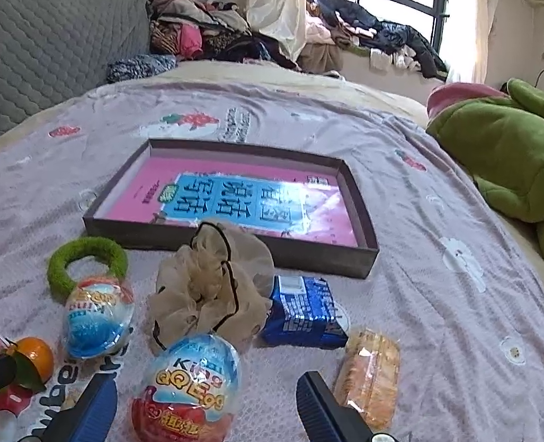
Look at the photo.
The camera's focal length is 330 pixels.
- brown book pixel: No brown book in this image
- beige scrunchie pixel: (212, 294)
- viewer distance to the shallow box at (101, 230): 294 millimetres
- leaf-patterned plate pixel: Not in view
